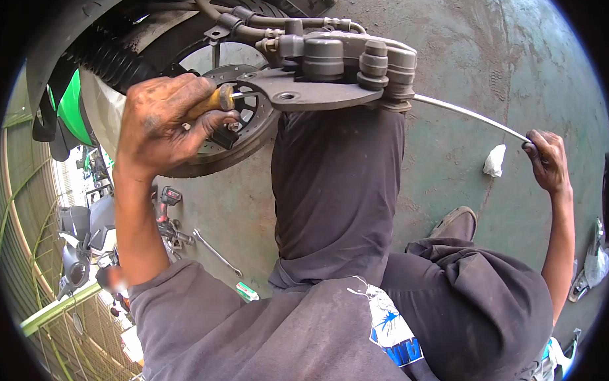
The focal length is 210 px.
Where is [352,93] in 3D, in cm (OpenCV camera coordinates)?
(3.0, -6.2, 11.8)

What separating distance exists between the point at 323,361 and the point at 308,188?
0.190 m

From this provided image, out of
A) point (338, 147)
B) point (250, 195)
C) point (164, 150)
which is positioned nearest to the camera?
point (164, 150)

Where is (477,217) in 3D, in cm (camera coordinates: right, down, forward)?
(43.6, 6.3, 37.3)

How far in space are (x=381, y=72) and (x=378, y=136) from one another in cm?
9.6

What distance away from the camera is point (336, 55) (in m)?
0.118

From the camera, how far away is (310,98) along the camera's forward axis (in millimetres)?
112

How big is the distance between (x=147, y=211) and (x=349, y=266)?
286mm

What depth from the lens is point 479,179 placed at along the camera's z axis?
1.171 feet

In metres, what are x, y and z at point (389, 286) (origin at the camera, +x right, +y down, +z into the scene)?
(0.127, 0.142, 0.261)

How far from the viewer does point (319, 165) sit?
0.223m

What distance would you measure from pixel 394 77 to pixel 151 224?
0.292 m

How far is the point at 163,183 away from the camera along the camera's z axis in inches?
44.17

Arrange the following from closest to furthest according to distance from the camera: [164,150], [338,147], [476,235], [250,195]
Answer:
[164,150], [338,147], [476,235], [250,195]

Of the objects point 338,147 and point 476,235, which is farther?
point 476,235

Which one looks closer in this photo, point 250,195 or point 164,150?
point 164,150

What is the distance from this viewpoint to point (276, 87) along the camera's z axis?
4.96 inches

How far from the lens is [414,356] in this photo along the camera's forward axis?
132 millimetres

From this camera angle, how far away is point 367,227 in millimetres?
246

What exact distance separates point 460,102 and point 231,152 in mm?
582

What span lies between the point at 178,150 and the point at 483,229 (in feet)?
2.068

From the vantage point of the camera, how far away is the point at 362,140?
201mm
